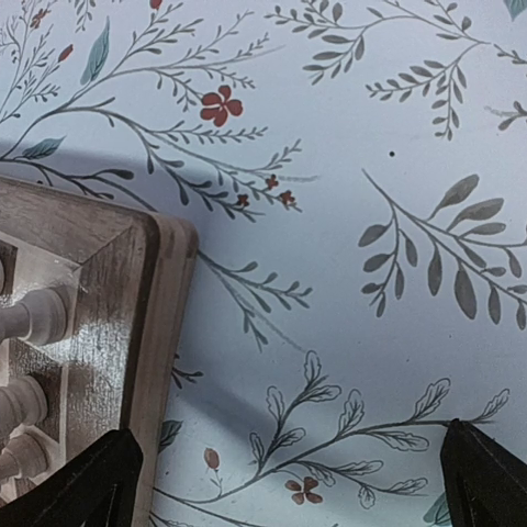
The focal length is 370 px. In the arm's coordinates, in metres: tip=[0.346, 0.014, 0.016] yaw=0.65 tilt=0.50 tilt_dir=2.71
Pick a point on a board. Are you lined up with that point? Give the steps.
Board: pixel (118, 262)
Going straight down, the gripper lands at: (299, 432)
Offset right in the picture ~ -0.043 m
Offset up in the picture ~ 0.053 m
Picture right, in the arm's axes = (cos(yaw), sin(yaw)) = (cos(0.65), sin(0.65)) = (0.796, 0.605)
Picture up, in the arm's axes = (-sin(yaw), cos(yaw)) = (-0.605, 0.796)
Move = offset right * picture right + offset up * picture up = -0.043 * (0.796, 0.605) + 0.053 * (-0.605, 0.796) = (-0.066, 0.016) m
New position = tip + move = (0.346, 0.014) + (-0.066, 0.016) = (0.280, 0.030) m
Length of the move = sqrt((-0.066)**2 + 0.016**2) = 0.068 m
Lined up (within 0.02 m)? 0.068 >= 0.02, so no
